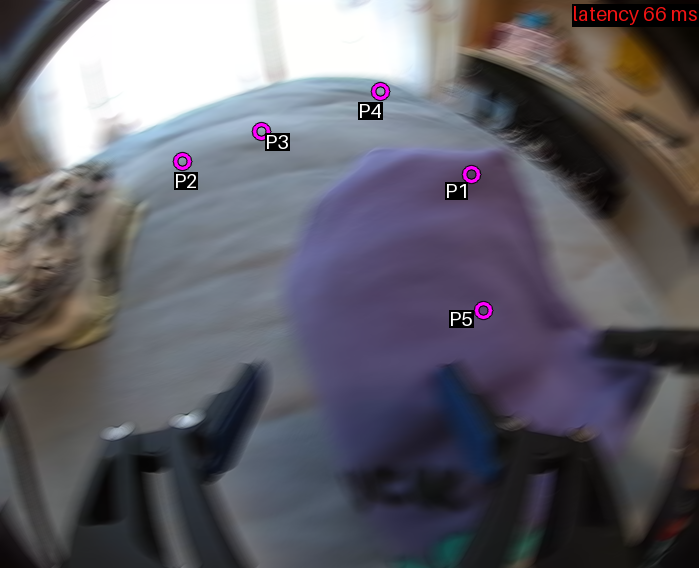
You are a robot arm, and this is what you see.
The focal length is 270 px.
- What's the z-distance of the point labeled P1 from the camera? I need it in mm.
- 141 millimetres.
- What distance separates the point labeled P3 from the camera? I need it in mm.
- 446 millimetres.
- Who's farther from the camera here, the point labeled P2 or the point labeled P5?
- The point labeled P2.
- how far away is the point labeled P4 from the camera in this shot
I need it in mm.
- 653 millimetres.
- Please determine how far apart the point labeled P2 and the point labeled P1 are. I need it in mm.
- 491 millimetres.
